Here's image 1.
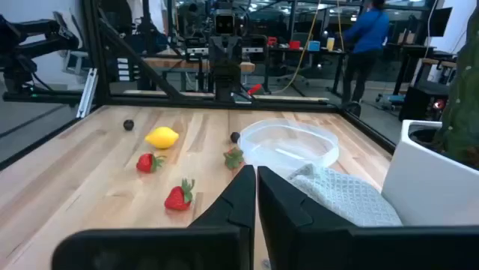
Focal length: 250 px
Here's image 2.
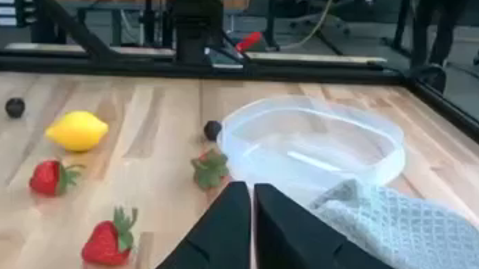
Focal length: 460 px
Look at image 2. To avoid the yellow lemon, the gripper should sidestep right.
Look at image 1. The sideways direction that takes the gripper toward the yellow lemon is left.
